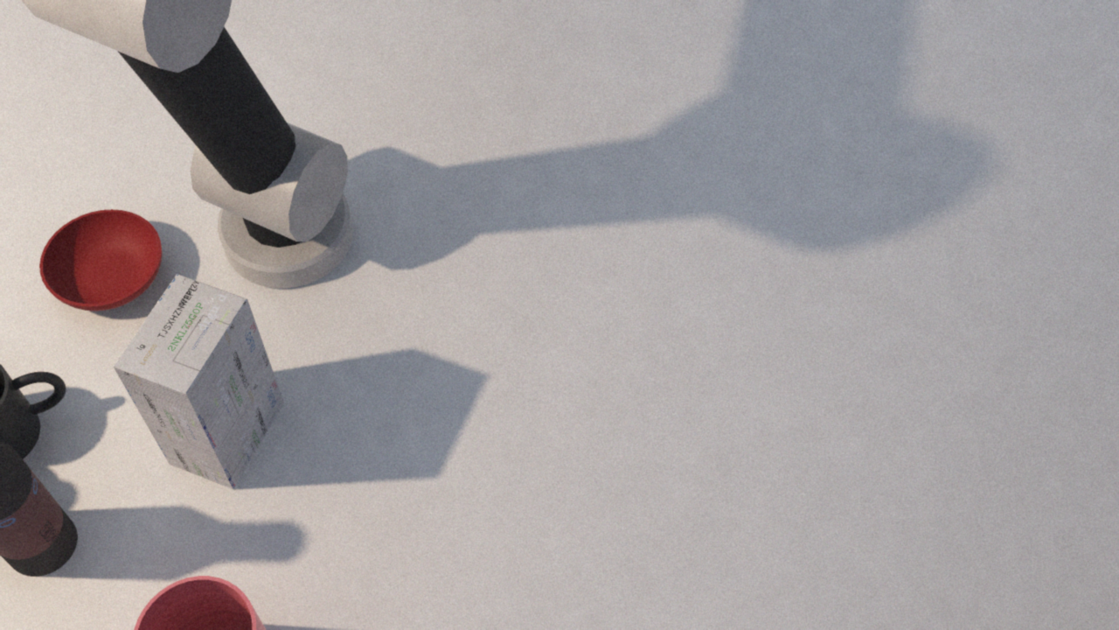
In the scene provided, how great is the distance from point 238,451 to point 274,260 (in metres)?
0.205

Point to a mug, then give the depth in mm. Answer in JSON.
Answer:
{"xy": [22, 412], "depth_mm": 1068}

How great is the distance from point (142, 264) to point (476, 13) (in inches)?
19.01

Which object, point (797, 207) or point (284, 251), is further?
point (797, 207)

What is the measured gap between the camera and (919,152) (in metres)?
1.310

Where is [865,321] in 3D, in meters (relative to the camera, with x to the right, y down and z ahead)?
(0.302, 0.006, 1.192)

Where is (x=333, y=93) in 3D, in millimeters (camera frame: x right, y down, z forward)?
(-250, -245, 1338)

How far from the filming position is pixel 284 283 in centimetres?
118.5

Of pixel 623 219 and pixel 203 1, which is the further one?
pixel 623 219

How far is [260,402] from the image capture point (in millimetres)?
1075

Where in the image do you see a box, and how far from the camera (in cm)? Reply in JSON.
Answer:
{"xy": [202, 380], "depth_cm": 95.0}

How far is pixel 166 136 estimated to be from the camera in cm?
129.9

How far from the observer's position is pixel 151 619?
0.923 m

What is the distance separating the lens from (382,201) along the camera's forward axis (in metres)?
1.258

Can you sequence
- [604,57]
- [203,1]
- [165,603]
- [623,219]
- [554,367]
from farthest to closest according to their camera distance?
[604,57]
[623,219]
[554,367]
[165,603]
[203,1]

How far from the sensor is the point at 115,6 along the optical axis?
80.0cm

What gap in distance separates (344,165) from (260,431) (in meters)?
0.263

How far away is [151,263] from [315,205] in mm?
192

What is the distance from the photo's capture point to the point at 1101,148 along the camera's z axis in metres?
1.319
